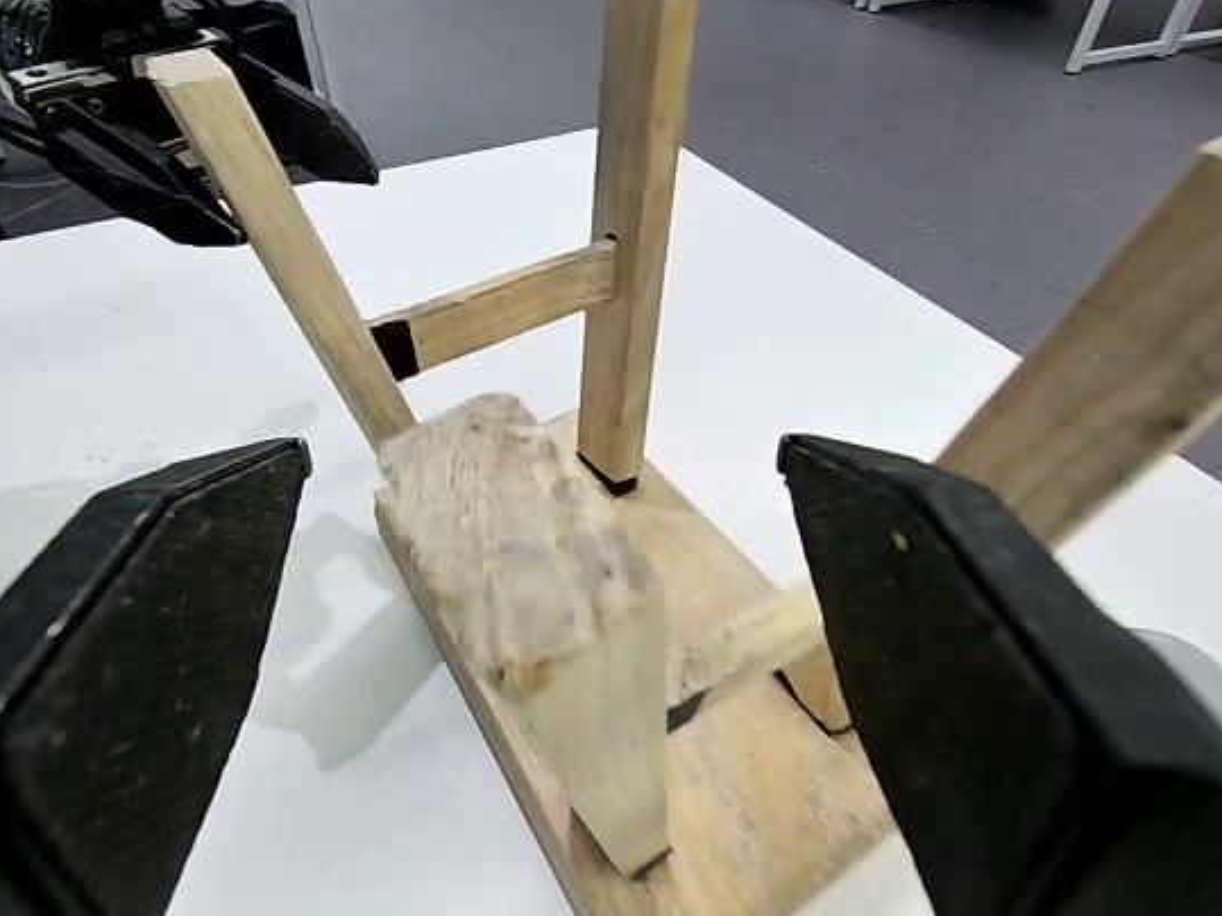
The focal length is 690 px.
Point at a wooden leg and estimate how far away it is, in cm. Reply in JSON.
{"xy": [649, 7], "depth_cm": 20.4}
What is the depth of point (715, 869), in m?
0.217
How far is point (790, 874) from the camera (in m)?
0.216
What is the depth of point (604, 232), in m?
0.262
